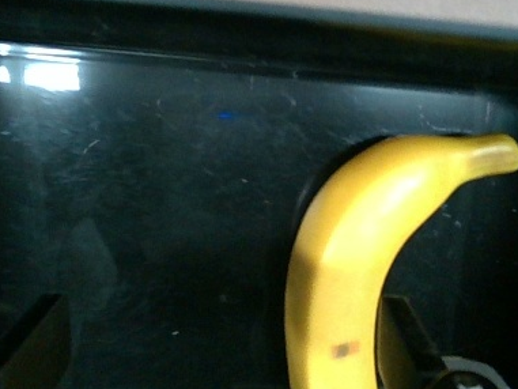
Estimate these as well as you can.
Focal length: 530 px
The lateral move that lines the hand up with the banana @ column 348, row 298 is 46 millimetres to the right.
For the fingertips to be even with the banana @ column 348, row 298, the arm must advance 39 millimetres.
